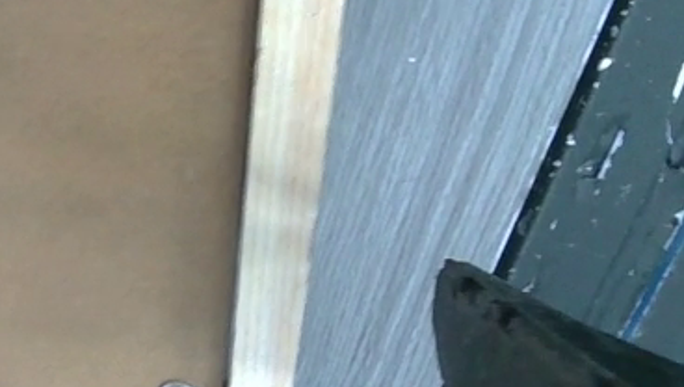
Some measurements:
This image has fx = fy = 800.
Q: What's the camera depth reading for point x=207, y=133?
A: Along the camera's viewing axis, point x=207, y=133 is 231 mm out.
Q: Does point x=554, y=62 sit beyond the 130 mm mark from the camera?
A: yes
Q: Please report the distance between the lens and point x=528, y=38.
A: Point x=528, y=38 lies at roughly 260 mm from the camera.
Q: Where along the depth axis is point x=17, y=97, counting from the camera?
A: Point x=17, y=97 is at a depth of 211 mm.
